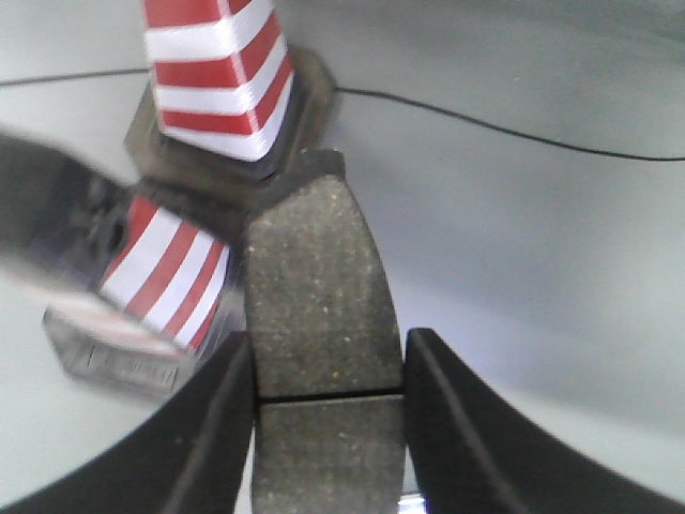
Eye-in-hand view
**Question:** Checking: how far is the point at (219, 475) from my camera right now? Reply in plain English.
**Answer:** The point at (219, 475) is at a depth of 98 mm.

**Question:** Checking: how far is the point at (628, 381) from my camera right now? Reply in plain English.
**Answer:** The point at (628, 381) is at a depth of 1017 mm.

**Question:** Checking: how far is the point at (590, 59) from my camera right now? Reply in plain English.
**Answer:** The point at (590, 59) is at a depth of 1247 mm.

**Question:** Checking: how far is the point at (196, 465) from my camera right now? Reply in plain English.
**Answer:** The point at (196, 465) is at a depth of 85 mm.

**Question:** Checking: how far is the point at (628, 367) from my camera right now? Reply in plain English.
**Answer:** The point at (628, 367) is at a depth of 1029 mm.

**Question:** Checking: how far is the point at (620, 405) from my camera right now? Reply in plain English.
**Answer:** The point at (620, 405) is at a depth of 1001 mm.

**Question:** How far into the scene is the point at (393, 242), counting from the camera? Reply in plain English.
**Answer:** The point at (393, 242) has a depth from the camera of 1123 mm.

